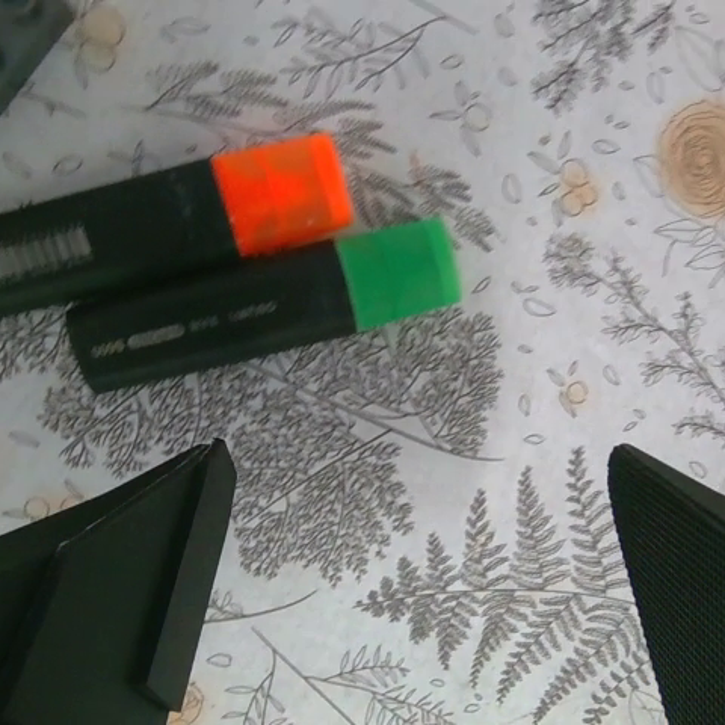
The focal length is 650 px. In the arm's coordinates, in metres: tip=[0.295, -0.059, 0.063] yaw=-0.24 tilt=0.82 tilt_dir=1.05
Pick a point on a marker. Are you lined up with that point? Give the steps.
Marker: pixel (203, 215)
Where the gripper would land, going straight down: (369, 414)
Error right in the picture ≈ -0.047 m
Error up in the picture ≈ 0.057 m
Picture right, in the arm's axes = (cos(yaw), sin(yaw)) = (cos(-0.24), sin(-0.24)) = (0.971, -0.238)
Picture up, in the arm's axes = (-sin(yaw), cos(yaw)) = (0.238, 0.971)
Move = error right · picture right + error up · picture up = -0.047 · (0.971, -0.238) + 0.057 · (0.238, 0.971) = (-0.032, 0.067) m
Target = tip + move = (0.295, -0.059) + (-0.032, 0.067) = (0.263, 0.008) m
Length of the move = √((-0.032)² + 0.067²) = 0.074 m
Lined up (within 0.02 m)? 0.074 ≥ 0.02, so no
